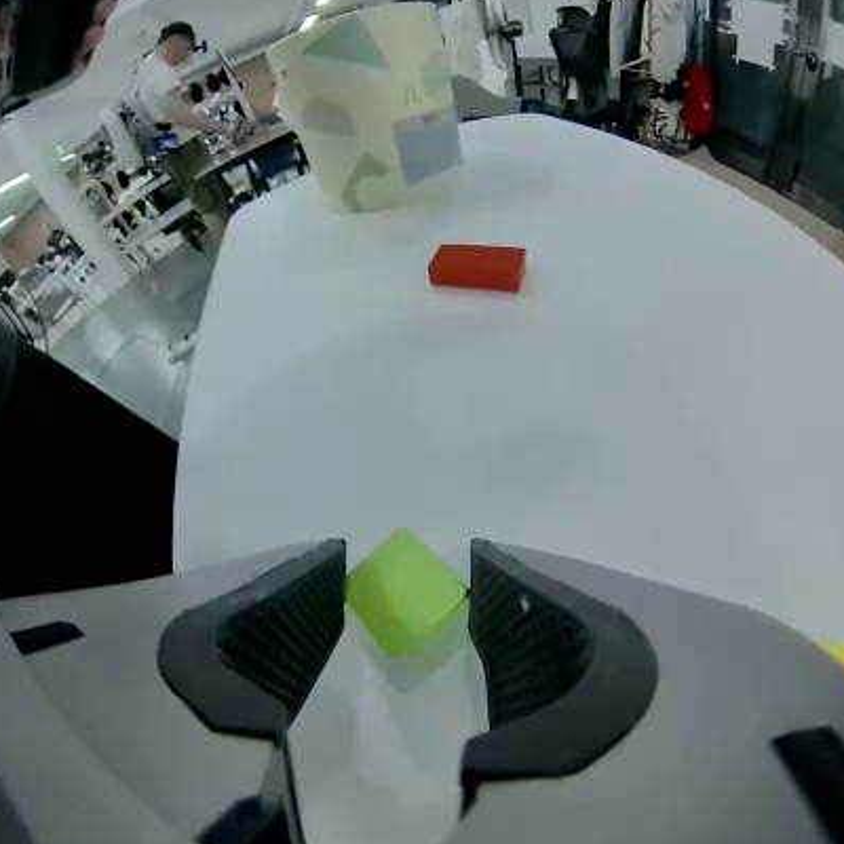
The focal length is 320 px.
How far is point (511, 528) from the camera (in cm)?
11.7
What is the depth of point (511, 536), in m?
0.116
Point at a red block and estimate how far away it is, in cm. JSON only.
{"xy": [458, 266], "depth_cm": 19.8}
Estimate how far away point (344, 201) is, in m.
0.309
